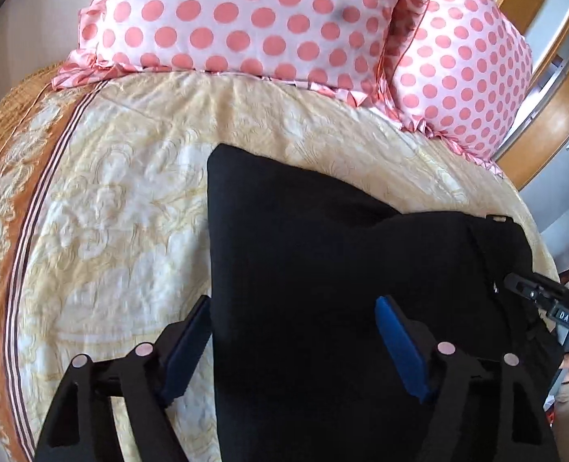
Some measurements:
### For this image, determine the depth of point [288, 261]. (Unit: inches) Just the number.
5.0

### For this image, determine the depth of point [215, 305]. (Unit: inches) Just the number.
4.3

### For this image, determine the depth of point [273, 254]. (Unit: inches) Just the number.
5.0

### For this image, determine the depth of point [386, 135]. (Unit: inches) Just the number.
11.9

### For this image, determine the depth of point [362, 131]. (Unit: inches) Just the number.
10.9

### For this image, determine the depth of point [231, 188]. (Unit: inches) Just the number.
5.6

